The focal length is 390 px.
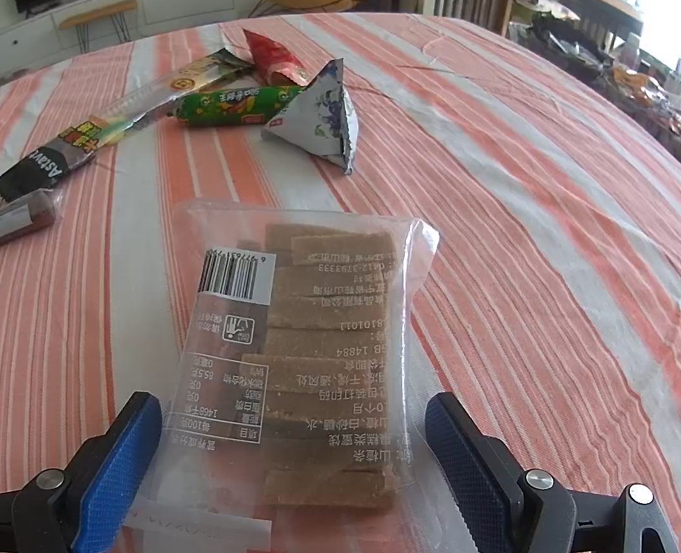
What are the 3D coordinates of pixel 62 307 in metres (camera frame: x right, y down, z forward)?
(-0.113, 0.012, 0.132)

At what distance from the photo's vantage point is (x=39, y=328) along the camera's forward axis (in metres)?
0.12

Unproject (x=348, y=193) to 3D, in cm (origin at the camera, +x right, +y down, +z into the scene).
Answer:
(0.4, -4.0, 18.8)

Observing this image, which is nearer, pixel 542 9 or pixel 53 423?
pixel 53 423

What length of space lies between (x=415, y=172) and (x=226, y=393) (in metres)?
0.15

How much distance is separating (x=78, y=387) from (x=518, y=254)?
191 millimetres

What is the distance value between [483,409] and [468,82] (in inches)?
11.63

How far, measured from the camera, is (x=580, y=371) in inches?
5.24

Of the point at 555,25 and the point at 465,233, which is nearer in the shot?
the point at 465,233

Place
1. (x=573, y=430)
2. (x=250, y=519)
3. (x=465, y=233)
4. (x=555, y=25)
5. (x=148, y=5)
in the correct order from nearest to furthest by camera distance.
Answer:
(x=250, y=519) < (x=573, y=430) < (x=465, y=233) < (x=555, y=25) < (x=148, y=5)

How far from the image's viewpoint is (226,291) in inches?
4.62

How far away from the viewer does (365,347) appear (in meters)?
0.11

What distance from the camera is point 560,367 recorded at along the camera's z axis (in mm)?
134

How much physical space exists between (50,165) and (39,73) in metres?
0.31

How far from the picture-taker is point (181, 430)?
10.2 cm

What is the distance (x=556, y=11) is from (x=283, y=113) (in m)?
1.88

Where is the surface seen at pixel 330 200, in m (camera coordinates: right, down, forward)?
(-0.004, -0.036, 0.184)

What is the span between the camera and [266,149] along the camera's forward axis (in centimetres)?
20.9

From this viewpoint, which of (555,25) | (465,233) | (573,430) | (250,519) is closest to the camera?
(250,519)

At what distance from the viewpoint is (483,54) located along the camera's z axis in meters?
0.39

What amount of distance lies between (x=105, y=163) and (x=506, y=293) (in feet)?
0.74

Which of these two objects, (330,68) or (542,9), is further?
(542,9)

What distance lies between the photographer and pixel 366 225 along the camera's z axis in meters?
0.14
